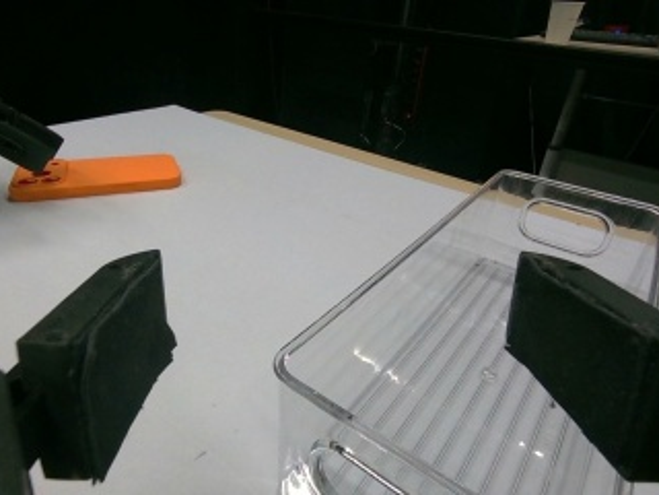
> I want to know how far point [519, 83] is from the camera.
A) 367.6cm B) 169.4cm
B)
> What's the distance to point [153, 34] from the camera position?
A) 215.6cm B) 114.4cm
B)
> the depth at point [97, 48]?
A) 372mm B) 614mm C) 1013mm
C)
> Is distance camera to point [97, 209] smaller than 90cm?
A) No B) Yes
B)
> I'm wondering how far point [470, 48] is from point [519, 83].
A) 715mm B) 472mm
A)
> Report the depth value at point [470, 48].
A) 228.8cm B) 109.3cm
B)
